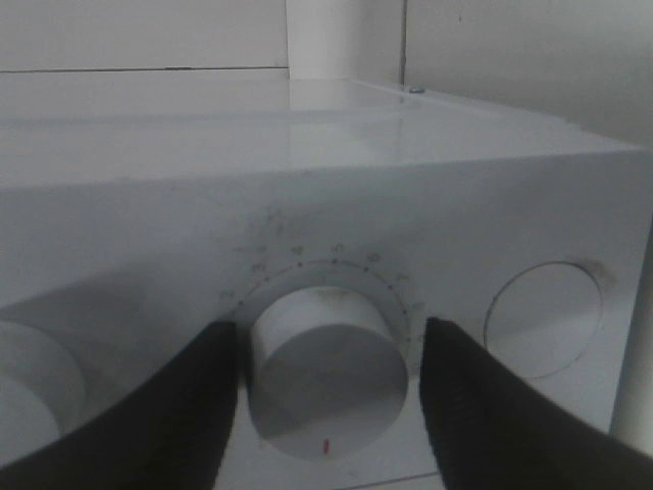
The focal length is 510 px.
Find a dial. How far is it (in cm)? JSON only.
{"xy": [324, 307], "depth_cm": 11.3}
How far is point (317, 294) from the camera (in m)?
0.119
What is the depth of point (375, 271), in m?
0.125
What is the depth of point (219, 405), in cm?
10.4
